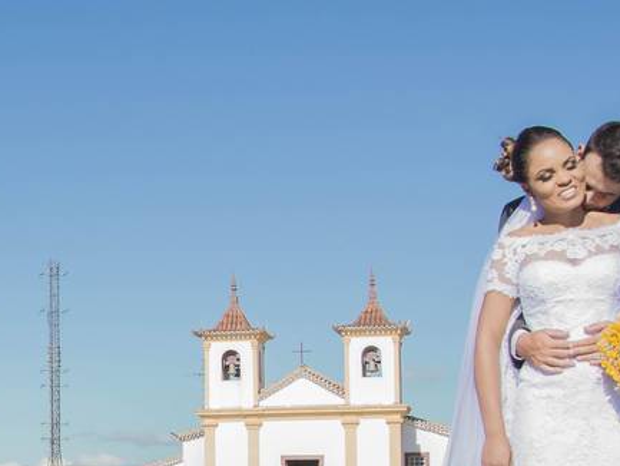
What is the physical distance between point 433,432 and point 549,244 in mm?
36429

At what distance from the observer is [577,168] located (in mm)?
5761

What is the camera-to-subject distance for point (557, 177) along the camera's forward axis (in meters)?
5.74

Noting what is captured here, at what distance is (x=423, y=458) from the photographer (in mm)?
41406

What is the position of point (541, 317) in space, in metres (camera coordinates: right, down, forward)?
(0.95, 0.35, 5.75)

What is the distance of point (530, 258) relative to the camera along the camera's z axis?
19.0ft

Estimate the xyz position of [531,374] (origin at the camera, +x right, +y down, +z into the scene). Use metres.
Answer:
(0.91, 0.59, 5.74)

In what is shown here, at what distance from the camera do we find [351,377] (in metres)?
41.3

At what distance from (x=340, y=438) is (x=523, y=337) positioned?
35.4 metres

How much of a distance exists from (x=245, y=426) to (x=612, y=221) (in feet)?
118

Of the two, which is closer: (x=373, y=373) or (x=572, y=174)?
(x=572, y=174)

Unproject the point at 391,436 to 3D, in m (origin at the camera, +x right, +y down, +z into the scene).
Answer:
(2.38, 5.95, 40.30)

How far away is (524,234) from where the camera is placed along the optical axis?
5.90 metres

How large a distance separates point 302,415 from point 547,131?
1404 inches

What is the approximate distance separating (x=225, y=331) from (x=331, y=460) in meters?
5.03

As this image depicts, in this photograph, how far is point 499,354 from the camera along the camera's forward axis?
586 centimetres

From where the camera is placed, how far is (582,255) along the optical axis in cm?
569

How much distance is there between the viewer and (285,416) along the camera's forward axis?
4100cm

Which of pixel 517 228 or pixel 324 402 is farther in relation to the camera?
pixel 324 402

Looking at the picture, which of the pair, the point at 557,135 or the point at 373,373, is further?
the point at 373,373

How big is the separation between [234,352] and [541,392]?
3651 cm
